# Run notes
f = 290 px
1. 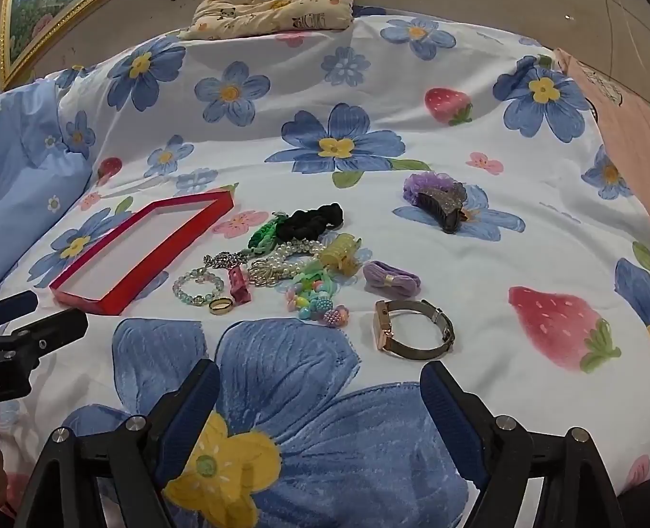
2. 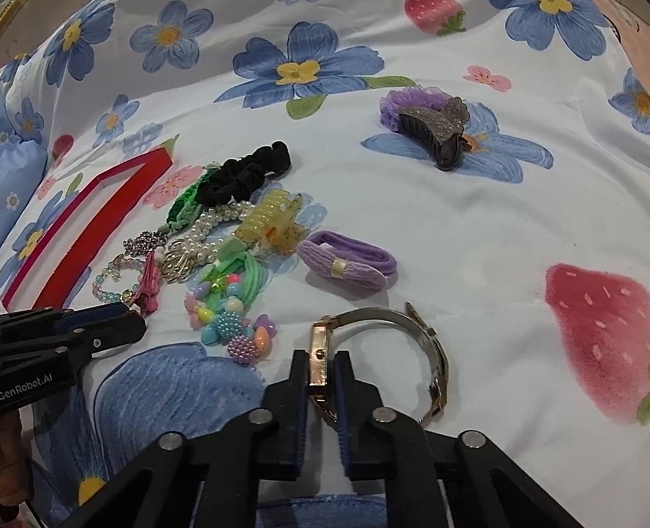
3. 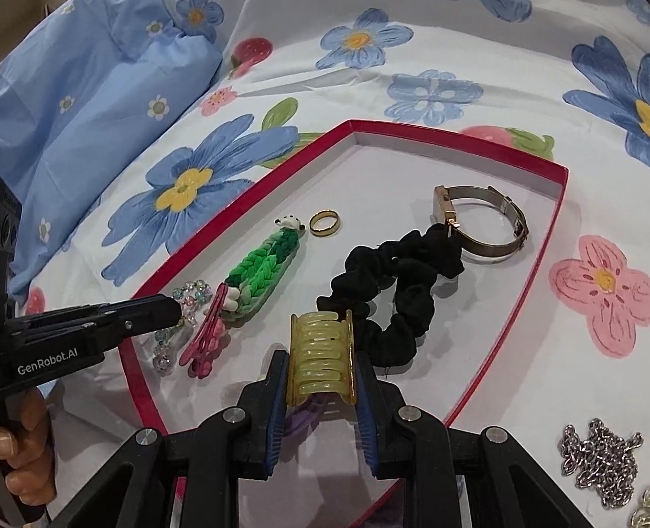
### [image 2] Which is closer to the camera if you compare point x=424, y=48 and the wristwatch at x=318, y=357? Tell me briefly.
The wristwatch at x=318, y=357 is the nearer one.

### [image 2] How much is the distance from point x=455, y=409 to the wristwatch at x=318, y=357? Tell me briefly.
Close to 6.1 centimeters.

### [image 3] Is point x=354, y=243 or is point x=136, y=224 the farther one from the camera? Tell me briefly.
point x=136, y=224

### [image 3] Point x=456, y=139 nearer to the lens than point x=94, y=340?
no

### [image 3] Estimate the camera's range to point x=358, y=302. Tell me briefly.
Its depth is about 14.3 centimeters.

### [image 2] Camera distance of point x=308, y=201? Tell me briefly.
I'd say 21.2 centimeters.

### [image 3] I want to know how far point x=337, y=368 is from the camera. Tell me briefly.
The depth is 10.8 centimeters.

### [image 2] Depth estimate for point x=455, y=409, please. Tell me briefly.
9.9 centimeters from the camera.

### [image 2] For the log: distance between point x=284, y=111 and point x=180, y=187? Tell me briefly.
My estimate is 15.9 centimeters.

